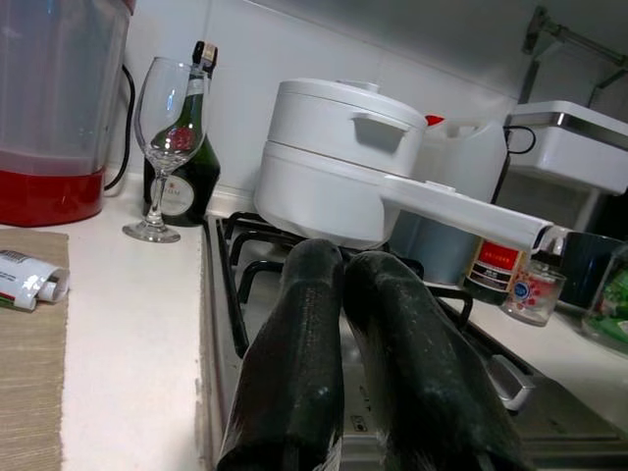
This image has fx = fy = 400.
What is the distance between the camera and the point at (196, 426), in inches?
=> 7.6 inches
Let me know the depth of the point at (256, 203). Answer in inches.
=> 19.2 inches
the depth at the point at (115, 234), in inches?
=> 17.5 inches
i need the depth for the point at (116, 405)
Answer in inches.
=> 7.6 inches
Could you estimate how far the point at (388, 44) is from the camera, in inches?
=> 26.1 inches
Identify whichever of the point at (204, 340) and the point at (50, 409) lies farther from the camera.
=> the point at (204, 340)
Quick check: how far is the point at (388, 44) from the point at (115, 234), in inches?
=> 20.6 inches
